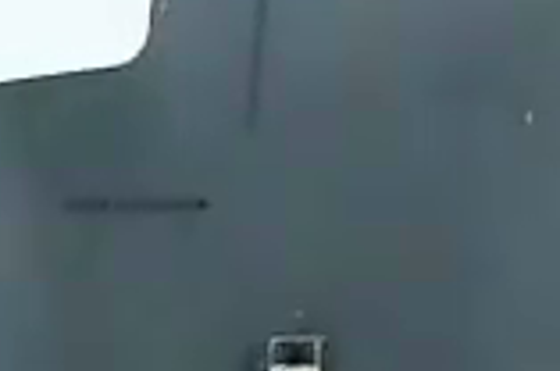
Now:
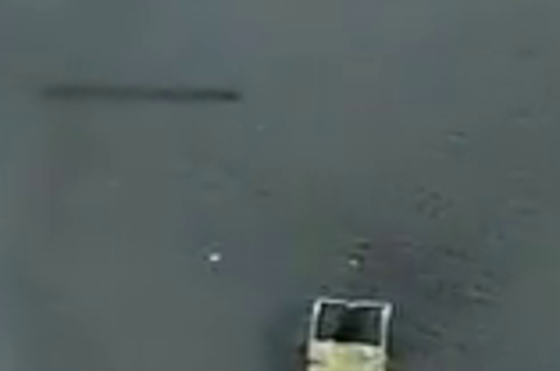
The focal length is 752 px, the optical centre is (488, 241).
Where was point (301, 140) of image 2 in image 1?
[253, 233]
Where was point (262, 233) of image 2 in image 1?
[232, 298]
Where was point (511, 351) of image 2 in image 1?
[403, 366]
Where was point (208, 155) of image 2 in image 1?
[190, 246]
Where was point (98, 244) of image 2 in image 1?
[116, 312]
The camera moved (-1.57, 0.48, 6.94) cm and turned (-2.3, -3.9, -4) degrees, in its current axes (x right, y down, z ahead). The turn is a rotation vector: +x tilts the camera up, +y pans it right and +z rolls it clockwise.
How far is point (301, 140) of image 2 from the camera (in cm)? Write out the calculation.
Same point in image 1: (253, 233)
Lens distortion: too large to triangulate
Estimated depth ≈ 14.4 cm
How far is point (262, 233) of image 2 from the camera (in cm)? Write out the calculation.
Same point in image 1: (232, 298)
Lens distortion: too large to triangulate
Estimated depth ≈ 14.3 cm
